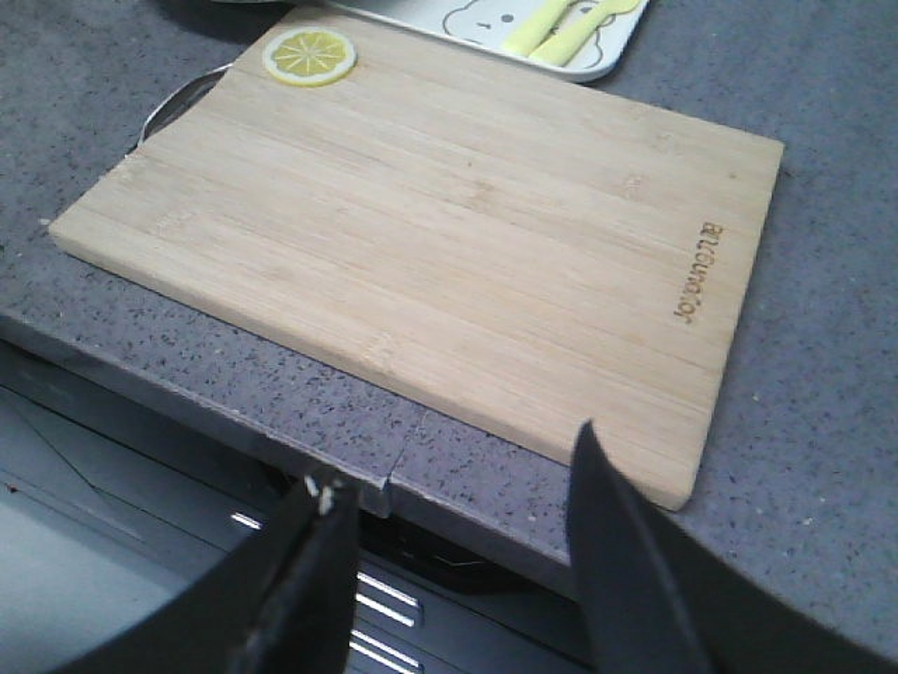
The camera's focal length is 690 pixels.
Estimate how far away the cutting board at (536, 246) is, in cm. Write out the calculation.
Physical size ~ 31.6 cm
Edges: (199, 104), (733, 329)
Apparent size = sqrt((733 - 199)**2 + (329 - 104)**2) = 579 px
Distance from the camera = focal length * physical size / apparent size = 690 * 31.6 / 579 = 37.7 cm
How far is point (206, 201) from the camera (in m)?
0.36
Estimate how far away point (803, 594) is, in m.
0.27
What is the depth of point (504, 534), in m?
0.28
